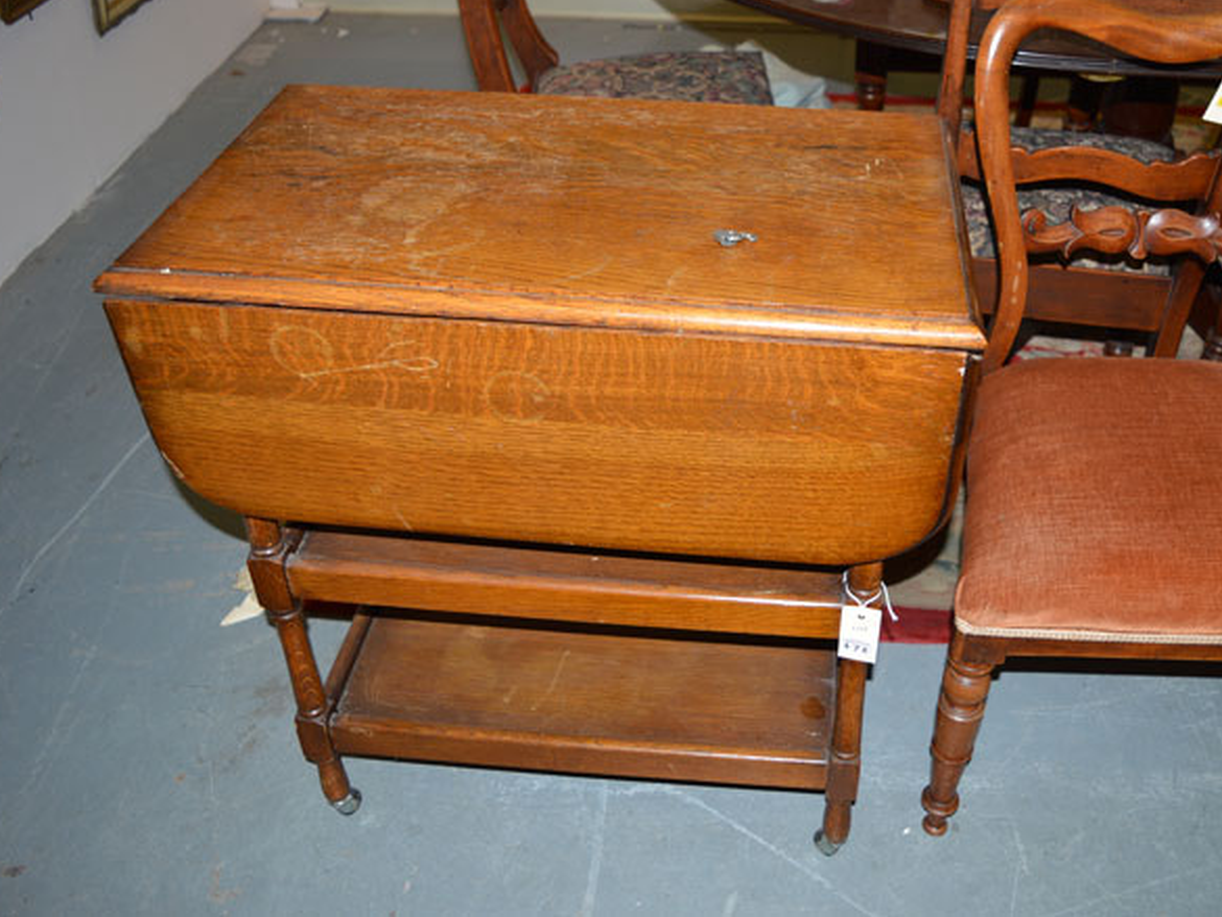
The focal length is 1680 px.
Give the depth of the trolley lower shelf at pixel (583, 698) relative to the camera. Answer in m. Approx. 1.72 m
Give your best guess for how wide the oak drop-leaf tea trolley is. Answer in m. Approx. 0.74 m
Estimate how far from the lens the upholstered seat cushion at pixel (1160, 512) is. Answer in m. Approx. 1.54 m
